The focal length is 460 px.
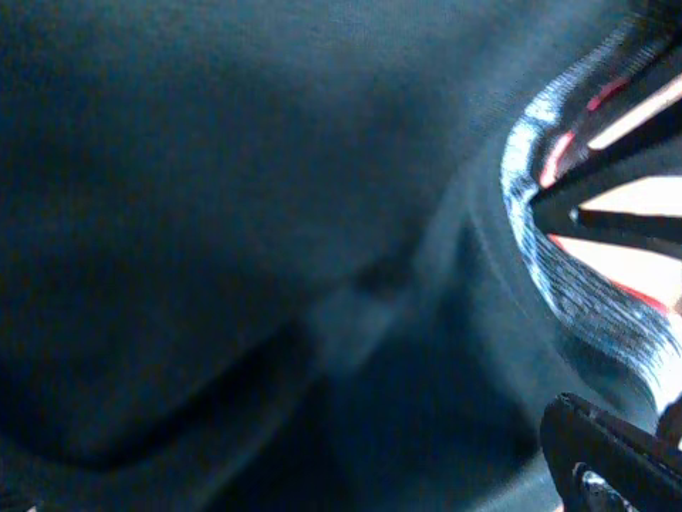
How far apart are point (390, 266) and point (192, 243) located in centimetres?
5.9

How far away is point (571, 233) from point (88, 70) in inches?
5.64

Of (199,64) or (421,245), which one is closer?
(199,64)

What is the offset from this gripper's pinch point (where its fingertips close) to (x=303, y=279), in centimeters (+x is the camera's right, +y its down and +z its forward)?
(-0.7, -2.7, 3.0)

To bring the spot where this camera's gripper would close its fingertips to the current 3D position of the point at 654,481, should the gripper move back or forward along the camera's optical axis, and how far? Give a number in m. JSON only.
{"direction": "back", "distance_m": 0.030}

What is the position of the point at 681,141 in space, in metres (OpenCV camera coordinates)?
(0.076, -0.025, 0.103)

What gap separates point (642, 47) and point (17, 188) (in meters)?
0.165

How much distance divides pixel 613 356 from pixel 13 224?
0.166m

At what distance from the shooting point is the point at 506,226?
6.05 inches

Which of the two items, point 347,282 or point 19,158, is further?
point 347,282

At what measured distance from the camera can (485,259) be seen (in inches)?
5.95

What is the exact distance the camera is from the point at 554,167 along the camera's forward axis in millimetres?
156

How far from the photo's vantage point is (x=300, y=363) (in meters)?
0.125

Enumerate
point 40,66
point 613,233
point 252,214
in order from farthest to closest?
point 613,233
point 252,214
point 40,66

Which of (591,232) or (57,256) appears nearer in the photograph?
(57,256)

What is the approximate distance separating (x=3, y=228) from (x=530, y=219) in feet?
0.486

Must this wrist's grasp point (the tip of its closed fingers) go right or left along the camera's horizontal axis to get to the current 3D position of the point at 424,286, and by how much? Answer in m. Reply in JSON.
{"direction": "right", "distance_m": 0.029}

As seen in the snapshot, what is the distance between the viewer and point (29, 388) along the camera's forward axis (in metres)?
0.096

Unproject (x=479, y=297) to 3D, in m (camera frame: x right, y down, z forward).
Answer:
(0.044, 0.013, 0.149)

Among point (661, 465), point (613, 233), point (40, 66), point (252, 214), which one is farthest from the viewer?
point (613, 233)

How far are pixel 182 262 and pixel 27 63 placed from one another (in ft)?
0.167

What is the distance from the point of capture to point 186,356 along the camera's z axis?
0.376 feet

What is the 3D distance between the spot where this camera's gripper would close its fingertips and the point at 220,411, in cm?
3.4

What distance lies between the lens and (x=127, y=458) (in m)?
0.102

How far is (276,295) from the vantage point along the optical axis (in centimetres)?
12.2

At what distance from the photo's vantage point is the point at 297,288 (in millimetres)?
125

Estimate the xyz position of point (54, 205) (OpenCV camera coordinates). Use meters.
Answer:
(-0.061, -0.011, 0.096)
